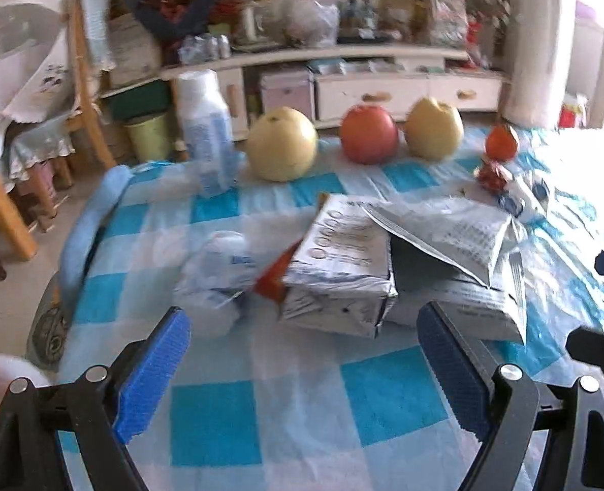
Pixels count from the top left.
### Camera distance of point (x=561, y=263)? (Unit: metres) Round it. Tell me briefly.
0.22 m.

### Figure out whether point (x=240, y=101) or point (x=426, y=160) is nearer the camera. Answer in a sentence.
Point (x=426, y=160) is the nearer one.

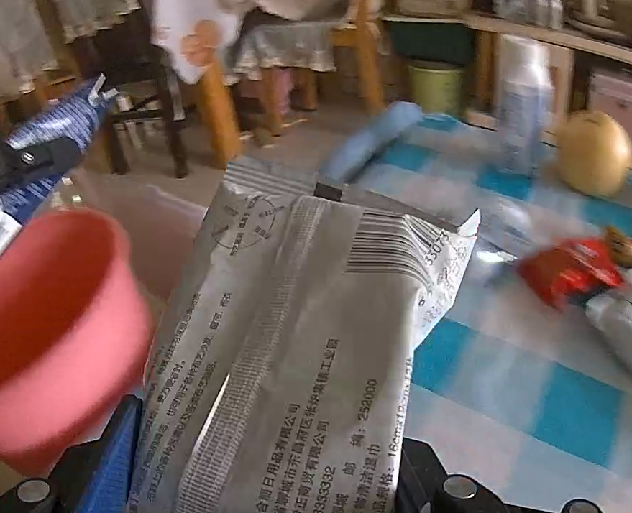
### Camera distance of point (x=598, y=389)? (Unit: metres) Round it. Tell me briefly.
0.22 m.

### Figure out whether point (x=103, y=408) or point (x=579, y=109) is nearer the camera. Answer in a sentence.
Point (x=103, y=408) is the nearer one.

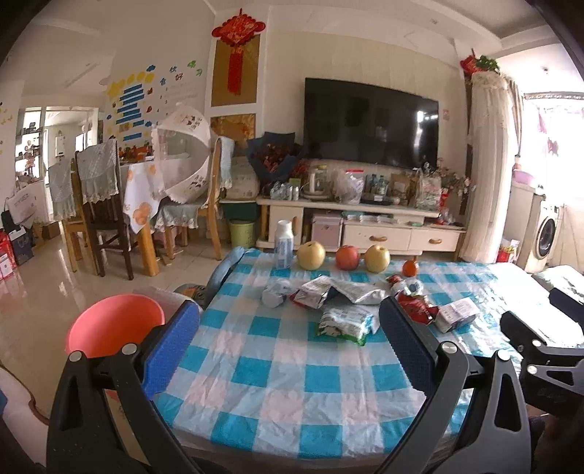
### Camera distance of point (x=238, y=101)? (Unit: metres) Round it. Tell me briefly.
1.61 m.

### Figure out whether point (x=460, y=315) or point (x=242, y=104) is nearer the camera. Answer in a sentence.
Point (x=460, y=315) is the nearer one.

